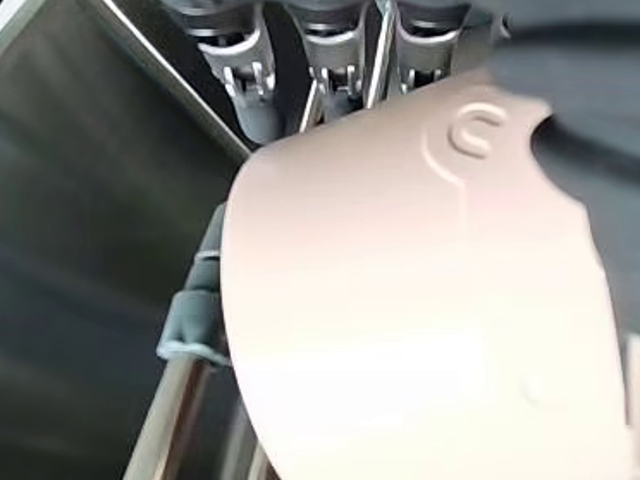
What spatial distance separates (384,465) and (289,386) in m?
0.023

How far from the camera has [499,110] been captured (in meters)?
0.090

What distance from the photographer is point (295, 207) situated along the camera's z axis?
0.350 ft

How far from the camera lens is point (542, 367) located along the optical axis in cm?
8.9

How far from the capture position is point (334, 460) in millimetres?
100

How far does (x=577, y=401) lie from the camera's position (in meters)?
0.088

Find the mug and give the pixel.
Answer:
(403,331)

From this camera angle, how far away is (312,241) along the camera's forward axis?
10.2 cm

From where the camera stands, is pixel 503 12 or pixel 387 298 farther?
pixel 387 298

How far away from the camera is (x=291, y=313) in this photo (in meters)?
0.101

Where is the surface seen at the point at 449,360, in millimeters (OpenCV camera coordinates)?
(23, 21, 93)

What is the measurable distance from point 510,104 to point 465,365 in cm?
4.7

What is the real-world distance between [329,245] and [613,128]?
0.056 metres

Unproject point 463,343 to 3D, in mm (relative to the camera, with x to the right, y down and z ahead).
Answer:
(25, 18, 93)

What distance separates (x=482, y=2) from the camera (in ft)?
0.209

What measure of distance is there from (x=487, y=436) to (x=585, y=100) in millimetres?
65
